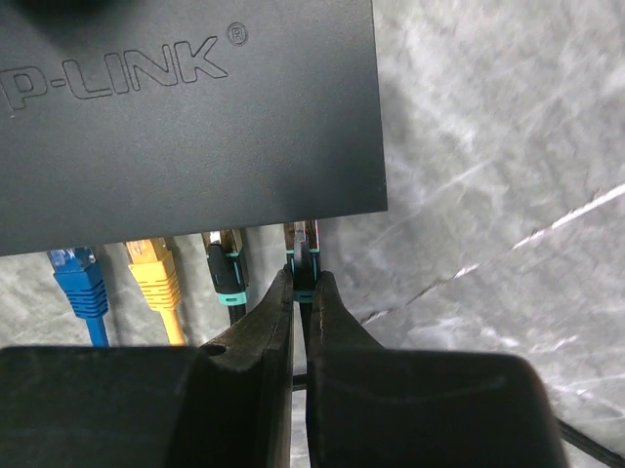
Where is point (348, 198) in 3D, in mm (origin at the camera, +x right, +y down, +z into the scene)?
(9, -10, 117)

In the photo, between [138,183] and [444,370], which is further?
[138,183]

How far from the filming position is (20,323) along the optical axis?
0.168 meters

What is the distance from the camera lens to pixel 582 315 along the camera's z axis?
0.156 meters

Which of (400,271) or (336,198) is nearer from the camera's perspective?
(336,198)

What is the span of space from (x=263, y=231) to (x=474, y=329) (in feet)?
0.317

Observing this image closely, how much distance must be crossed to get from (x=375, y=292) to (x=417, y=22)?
0.318ft

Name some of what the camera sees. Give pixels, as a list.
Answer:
- teal band [305, 296]

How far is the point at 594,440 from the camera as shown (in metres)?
0.182

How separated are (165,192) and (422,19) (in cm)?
9.6

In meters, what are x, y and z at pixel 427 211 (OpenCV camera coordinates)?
(0.040, -0.008, 0.142)

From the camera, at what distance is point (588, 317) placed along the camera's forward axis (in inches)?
6.17

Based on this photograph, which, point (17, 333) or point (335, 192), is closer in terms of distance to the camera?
point (335, 192)

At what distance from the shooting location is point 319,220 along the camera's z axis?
14.5 centimetres

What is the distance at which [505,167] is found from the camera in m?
0.135

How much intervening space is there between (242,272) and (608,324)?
0.495 ft

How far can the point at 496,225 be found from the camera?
0.143 metres

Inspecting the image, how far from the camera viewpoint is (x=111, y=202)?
0.119 m
